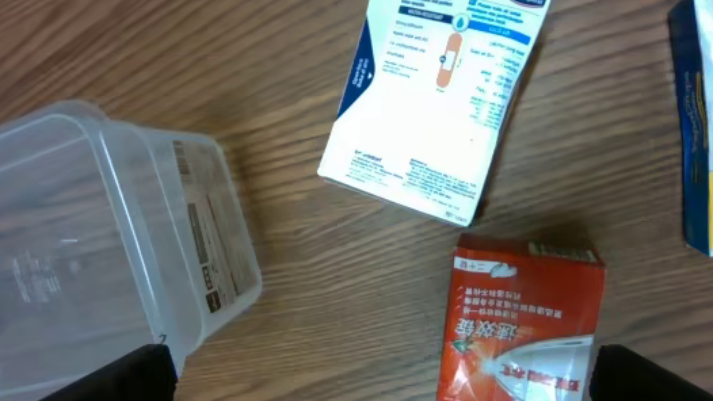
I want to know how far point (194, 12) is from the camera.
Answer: Looks like 28.1 centimetres.
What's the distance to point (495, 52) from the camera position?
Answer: Depth: 19.1 centimetres.
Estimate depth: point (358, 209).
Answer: Close to 26.2 centimetres.
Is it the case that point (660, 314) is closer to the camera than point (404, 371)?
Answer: Yep.
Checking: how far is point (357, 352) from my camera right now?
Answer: It's 27.3 centimetres away.
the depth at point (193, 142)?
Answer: Its depth is about 24.6 centimetres.
